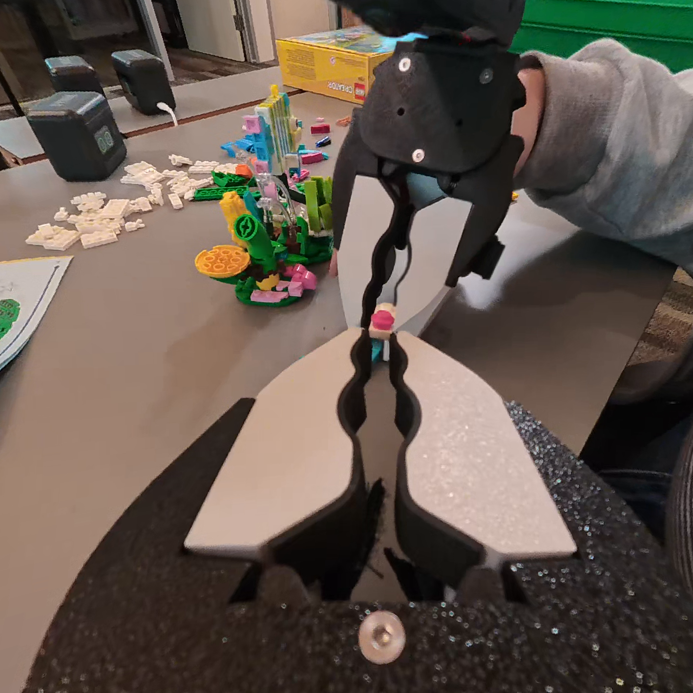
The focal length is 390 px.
> What's the depth of pixel (210,65) in this frame (cm)?
416.4 cm
> Could you estimate how far pixel (388,97) is from the camera (cm)?
19.4 cm
> How far does the camera sit from pixel (667,527) (cm)?
17.9 cm
> Please give distance of pixel (601,396) from pixel (667,527). Report lengths in cm.
7.0 cm
